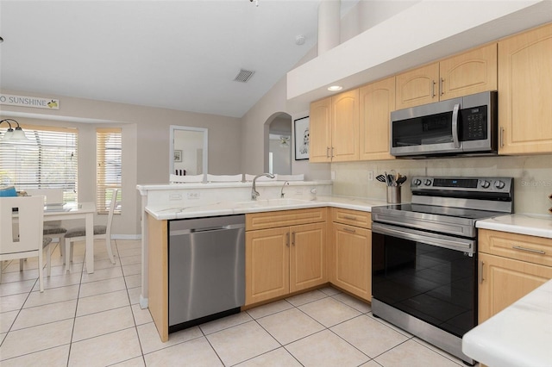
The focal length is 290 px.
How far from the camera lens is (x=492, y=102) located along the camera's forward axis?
202 cm

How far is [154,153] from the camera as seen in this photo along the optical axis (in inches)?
217

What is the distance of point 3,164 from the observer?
466 centimetres

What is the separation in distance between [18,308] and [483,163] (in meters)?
4.18

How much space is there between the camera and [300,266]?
9.05 feet

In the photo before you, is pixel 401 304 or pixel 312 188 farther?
pixel 312 188

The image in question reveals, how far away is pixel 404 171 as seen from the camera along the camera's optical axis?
9.72 ft

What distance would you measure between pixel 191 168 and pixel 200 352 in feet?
14.8

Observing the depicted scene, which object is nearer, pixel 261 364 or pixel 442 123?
pixel 261 364

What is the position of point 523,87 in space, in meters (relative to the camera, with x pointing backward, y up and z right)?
(-1.90, 0.63, 1.61)

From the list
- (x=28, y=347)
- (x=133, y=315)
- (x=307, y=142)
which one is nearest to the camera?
(x=28, y=347)

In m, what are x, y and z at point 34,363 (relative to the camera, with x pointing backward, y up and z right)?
(-1.85, -1.15, -1.53)

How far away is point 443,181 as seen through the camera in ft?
8.36

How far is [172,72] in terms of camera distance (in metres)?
4.46

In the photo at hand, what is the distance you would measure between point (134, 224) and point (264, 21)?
13.5 ft

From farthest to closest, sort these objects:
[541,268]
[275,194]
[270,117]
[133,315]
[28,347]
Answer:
[270,117], [275,194], [133,315], [28,347], [541,268]

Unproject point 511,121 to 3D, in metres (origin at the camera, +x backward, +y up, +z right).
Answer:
(-1.96, 0.42, 1.58)

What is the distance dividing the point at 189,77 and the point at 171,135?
4.50ft

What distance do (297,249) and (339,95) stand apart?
1772 millimetres

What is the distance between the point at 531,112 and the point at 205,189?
8.53 feet

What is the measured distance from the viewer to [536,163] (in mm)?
2107

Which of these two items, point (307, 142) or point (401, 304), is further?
point (307, 142)

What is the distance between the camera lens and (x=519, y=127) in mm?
1931
